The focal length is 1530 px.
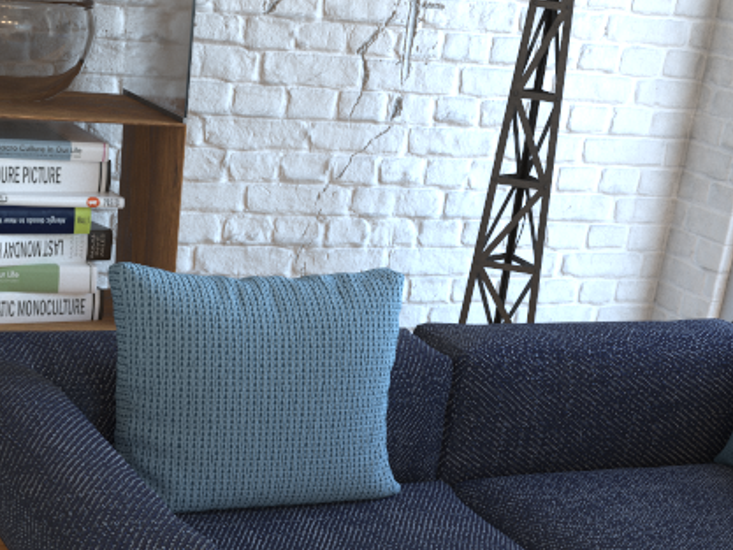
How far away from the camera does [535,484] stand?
2910 mm

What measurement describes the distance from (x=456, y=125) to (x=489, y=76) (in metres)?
0.14

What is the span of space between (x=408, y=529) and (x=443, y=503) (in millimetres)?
175

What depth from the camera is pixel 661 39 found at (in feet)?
13.7

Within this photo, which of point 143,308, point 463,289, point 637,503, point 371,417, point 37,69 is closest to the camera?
point 143,308

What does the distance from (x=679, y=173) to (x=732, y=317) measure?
1.39 ft

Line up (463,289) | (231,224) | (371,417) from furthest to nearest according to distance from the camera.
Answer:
1. (463,289)
2. (231,224)
3. (371,417)

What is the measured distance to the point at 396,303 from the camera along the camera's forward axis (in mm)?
2698

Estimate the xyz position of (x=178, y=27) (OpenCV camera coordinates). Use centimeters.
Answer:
(-37, -47, 320)

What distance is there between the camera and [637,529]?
2723mm

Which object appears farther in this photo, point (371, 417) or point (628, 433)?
point (628, 433)

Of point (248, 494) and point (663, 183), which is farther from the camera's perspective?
point (663, 183)

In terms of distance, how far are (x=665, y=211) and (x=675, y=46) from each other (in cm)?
42

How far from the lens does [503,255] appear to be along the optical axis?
12.4 feet

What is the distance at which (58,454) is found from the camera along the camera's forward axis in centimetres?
209

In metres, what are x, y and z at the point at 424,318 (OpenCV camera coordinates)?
(0.15, 0.12, 4.06)

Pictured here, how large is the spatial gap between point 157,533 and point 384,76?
6.96ft

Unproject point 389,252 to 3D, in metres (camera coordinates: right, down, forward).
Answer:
(0.06, -0.05, 3.96)

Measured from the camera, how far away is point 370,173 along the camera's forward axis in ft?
12.7

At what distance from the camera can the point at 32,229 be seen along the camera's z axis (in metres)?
3.14

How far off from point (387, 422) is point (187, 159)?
3.50 ft

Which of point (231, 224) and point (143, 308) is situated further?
point (231, 224)

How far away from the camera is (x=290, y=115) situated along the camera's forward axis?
3.75m
